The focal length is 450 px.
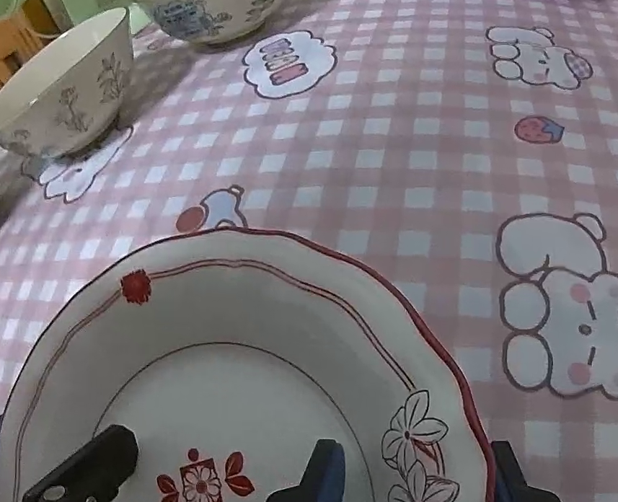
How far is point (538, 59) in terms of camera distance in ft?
0.752

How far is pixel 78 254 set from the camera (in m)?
0.226

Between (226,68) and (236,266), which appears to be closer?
(236,266)

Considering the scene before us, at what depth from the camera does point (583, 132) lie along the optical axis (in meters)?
0.187

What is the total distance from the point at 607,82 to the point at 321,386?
0.770ft

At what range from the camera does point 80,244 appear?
0.231m

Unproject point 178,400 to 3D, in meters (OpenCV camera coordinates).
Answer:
(-0.048, 0.050, 0.148)

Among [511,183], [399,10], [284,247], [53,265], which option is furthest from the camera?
[399,10]

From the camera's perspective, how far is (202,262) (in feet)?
0.485

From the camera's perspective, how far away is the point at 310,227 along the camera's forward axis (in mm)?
188

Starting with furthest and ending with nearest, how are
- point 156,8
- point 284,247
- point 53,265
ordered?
point 156,8, point 53,265, point 284,247

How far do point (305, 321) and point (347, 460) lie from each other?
0.044m

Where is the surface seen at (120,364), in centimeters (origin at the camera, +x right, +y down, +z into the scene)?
(-7.2, 3.8, 15.3)

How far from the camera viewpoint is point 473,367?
0.136 meters

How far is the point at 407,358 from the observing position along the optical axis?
0.111 metres

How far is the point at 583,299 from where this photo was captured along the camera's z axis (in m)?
0.139

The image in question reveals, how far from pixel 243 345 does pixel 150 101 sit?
231 millimetres

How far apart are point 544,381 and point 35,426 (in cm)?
18.7

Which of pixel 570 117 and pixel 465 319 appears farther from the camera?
pixel 570 117

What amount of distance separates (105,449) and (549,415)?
146mm

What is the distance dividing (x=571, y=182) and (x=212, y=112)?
8.06 inches

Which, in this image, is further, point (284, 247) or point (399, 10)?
point (399, 10)

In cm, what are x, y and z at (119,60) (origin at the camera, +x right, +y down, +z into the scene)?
(-12.6, -12.5, 25.0)
